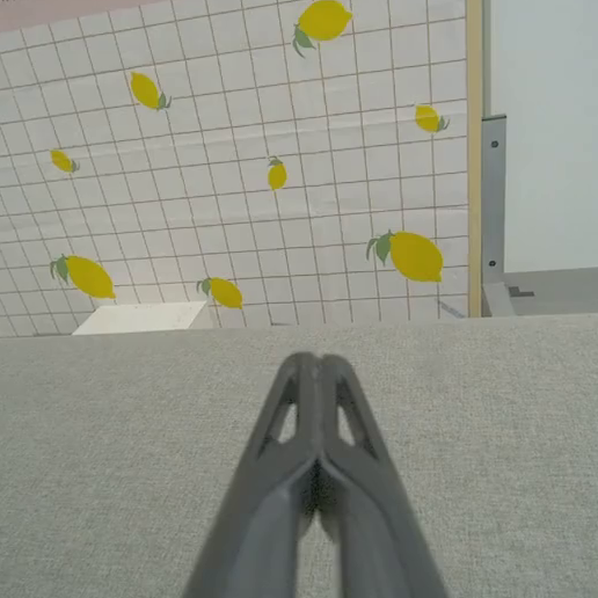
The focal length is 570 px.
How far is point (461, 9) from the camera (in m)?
0.731
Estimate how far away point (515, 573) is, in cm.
22.4
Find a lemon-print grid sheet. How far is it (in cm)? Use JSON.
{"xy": [256, 181], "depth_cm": 89.6}
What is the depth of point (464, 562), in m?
0.231
